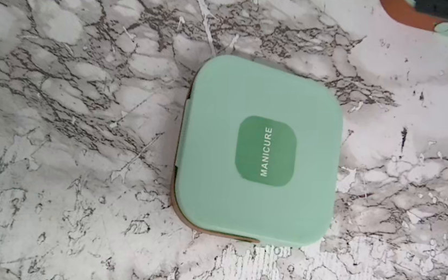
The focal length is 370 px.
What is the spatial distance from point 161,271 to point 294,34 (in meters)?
0.190

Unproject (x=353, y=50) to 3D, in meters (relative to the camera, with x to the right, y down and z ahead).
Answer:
(0.100, -0.062, 0.305)

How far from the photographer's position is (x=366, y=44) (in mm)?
310

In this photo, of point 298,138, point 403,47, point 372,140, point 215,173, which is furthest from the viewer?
point 403,47

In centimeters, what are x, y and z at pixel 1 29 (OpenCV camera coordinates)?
(-13.7, -6.2, 23.1)

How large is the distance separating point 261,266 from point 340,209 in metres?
0.074

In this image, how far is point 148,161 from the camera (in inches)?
9.32

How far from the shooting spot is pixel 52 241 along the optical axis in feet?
0.683

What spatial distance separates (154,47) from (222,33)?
0.051 m

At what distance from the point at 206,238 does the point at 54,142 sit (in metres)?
0.112

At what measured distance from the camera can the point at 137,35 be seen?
256 millimetres

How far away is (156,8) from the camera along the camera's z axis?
0.264 m

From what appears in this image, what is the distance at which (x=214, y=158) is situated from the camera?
8.68 inches

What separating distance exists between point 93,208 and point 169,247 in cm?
5.4

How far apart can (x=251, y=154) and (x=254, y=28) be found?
0.101 meters

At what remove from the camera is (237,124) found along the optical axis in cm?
23.0

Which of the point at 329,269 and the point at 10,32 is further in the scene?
the point at 329,269

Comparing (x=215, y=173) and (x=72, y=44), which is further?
(x=72, y=44)

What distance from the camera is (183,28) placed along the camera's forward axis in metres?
0.267

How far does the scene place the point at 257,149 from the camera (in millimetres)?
229

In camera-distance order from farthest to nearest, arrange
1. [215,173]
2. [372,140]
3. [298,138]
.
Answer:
[372,140] > [298,138] > [215,173]

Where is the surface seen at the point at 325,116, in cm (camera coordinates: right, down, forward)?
(6.7, -1.3, 25.4)

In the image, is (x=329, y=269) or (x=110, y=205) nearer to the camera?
(x=110, y=205)
